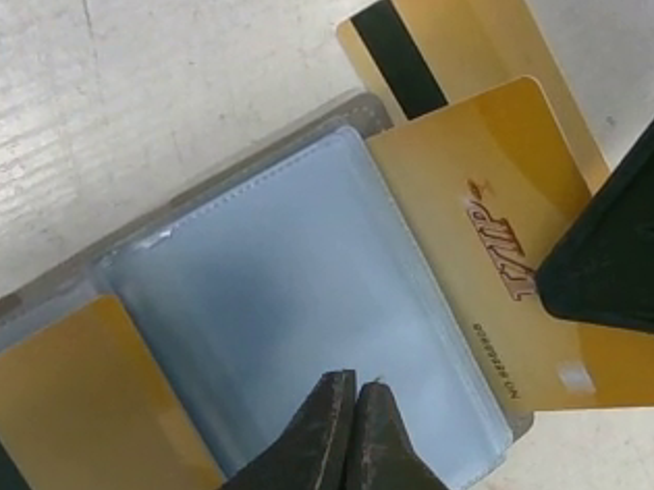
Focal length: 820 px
Check whether the distance from the camera to pixel 324,246 is below 10 inches. Write 1 for yes and 0 for no. -> 1
what is distance between pixel 324,246 and pixel 34,333
In inches, please. -> approximately 3 inches
How much extra depth does pixel 488,416 have over pixel 34,333? In inches, please. -> approximately 2 inches
Compute the depth of pixel 94,349 in camera coordinates. In inches, please. -> approximately 7 inches
Pixel 113,219 — depth? In inches, please. -> approximately 8 inches
What's the camera depth reading for pixel 117,250? In inches, please. -> approximately 7 inches
Guess how far pixel 630,351 is from the lens. In inches, please. -> approximately 7 inches
Next, the distance between pixel 488,416 and pixel 117,250. In inches, please. -> approximately 4 inches
